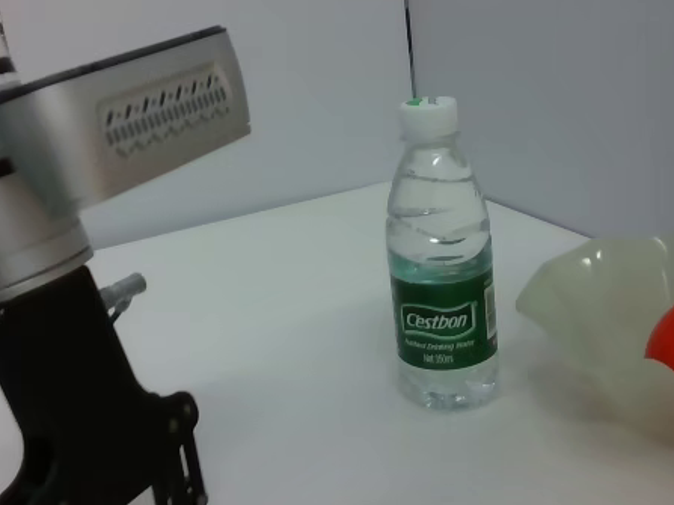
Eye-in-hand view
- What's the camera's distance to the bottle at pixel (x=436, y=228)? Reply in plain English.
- In camera coordinates, the bottle at pixel (x=436, y=228) has a depth of 498mm.
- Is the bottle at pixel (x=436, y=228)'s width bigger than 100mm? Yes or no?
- No
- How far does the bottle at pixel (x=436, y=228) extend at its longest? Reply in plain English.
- The true length of the bottle at pixel (x=436, y=228), not its pixel size, is 182mm.
